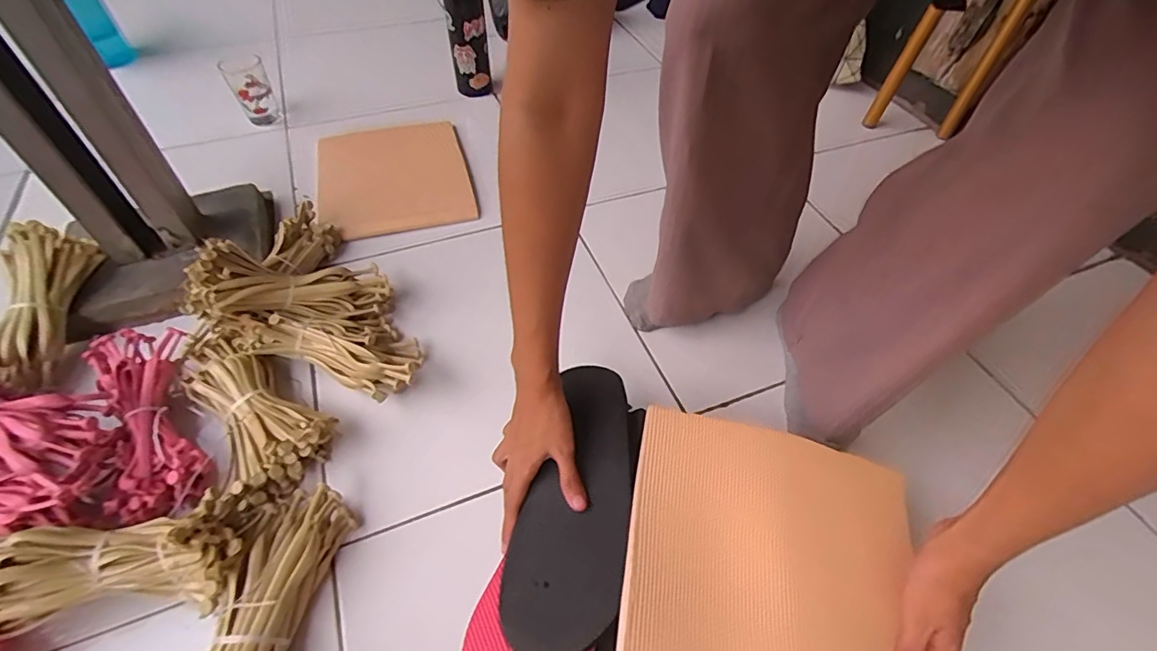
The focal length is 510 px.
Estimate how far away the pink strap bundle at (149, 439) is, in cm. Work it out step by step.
Endpoints: (130, 329), (150, 520)
Real span: about 19.8 cm
Span in pixels = sqrt((150 - 130)^2 + (520 - 329)^2) = 192 px
Distance = focal length * real span / span in pixels = 510 * 19.8 / 192 = 52.6 cm
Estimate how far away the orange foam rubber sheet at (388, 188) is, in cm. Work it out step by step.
Endpoints: (316, 192), (468, 167)
Real span: about 25.9 cm
Span in pixels = sqrt((468 - 316)^2 + (192 - 167)^2) = 154 px
Distance = focal length * real span / span in pixels = 510 * 25.9 / 154 = 85.8 cm
